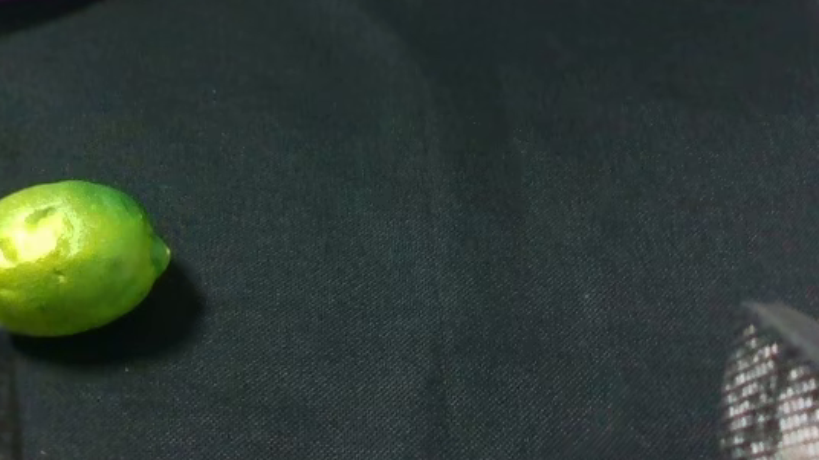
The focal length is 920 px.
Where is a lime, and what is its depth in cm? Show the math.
Location: (58, 259)
Endpoints: (12, 193), (99, 328)
Size in pixels = √((99 - 12)² + (328 - 193)²) = 161 px
Physical size ≈ 6.0 cm
Distance = focal length × physical size / size in pixels = 920 × 6.0 / 161 = 34.3 cm
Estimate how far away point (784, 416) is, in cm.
9.5
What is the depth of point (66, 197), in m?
0.345
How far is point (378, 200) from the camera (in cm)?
43.6
